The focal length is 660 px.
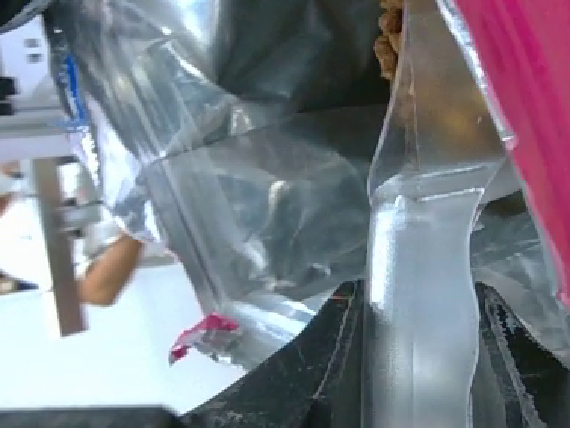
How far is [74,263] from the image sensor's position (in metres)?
1.427

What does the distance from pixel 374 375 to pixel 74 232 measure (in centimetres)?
136.9

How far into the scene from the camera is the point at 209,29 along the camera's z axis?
0.664 ft

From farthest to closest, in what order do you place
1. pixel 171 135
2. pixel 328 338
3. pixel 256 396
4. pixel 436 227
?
pixel 171 135
pixel 436 227
pixel 328 338
pixel 256 396

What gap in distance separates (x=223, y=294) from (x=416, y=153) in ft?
0.281

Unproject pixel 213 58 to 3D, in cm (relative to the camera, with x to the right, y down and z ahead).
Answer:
(-2.0, -4.6, 20.4)

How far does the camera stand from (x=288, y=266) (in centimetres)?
19.1

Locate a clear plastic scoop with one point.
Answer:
[422,297]

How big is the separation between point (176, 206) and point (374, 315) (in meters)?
0.090

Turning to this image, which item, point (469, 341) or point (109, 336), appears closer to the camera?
point (469, 341)

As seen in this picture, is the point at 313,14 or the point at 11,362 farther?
the point at 11,362

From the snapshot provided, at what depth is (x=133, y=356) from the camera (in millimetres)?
2887

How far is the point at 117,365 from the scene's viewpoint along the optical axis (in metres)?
2.849

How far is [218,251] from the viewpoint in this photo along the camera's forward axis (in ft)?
0.639

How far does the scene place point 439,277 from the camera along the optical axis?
12.5 cm

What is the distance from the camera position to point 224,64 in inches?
8.05

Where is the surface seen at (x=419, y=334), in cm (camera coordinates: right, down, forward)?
(2.6, 2.3, 12.3)
